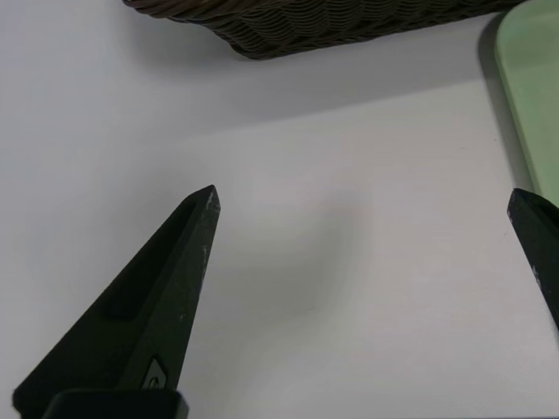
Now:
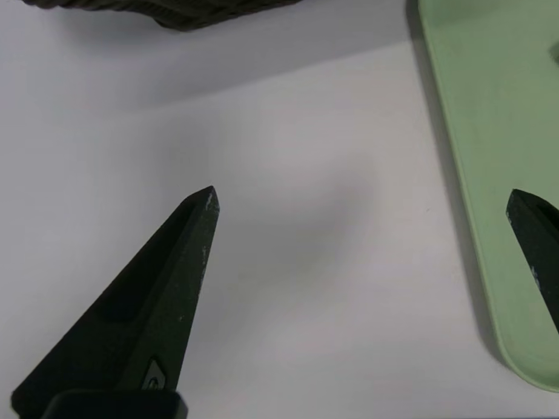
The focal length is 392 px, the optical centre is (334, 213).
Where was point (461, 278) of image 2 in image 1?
[546, 313]
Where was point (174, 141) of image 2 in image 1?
[243, 163]
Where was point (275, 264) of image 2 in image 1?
[347, 293]
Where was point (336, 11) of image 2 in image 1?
[411, 49]
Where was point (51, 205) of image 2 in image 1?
[103, 222]
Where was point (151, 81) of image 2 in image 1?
[222, 104]
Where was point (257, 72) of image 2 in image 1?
[332, 101]
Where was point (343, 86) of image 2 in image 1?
[419, 118]
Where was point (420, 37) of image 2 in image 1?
[494, 76]
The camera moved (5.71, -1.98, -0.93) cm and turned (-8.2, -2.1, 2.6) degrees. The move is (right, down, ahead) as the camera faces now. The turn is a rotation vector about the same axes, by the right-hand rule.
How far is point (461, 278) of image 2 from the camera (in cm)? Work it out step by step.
Match in image 1: (546, 313)
Lens distortion: small
Corrected for the turn = (546, 313) rotated by (8.2, 2.1, -2.6) degrees = (563, 247)
Parallax in x = 563 - 461 = 102 px
Pixels from centre = 563 - 334 = 229 px
Depth = (focal length * move right - pixels from centre * move ahead) / parallax = (392 * 5.71 - 229 * (-0.93)) / 102 = (2238.32 - (-212.97)) / 102 = 2451.29 / 102 = 24.0 cm
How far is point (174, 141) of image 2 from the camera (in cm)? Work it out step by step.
Match in image 1: (243, 163)
Lens distortion: small
Corrected for the turn = (243, 163) rotated by (8.2, 2.1, -2.6) degrees = (252, 109)
Parallax in x = 252 - 174 = 78 px
Pixels from centre = 252 - 334 = -82 px
Depth = (focal length * move right - pixels from centre * move ahead) / parallax = (392 * 5.71 - (-82) * (-0.93)) / 78 = (2238.32 - 76.26) / 78 = 2162.06 / 78 = 27.7 cm
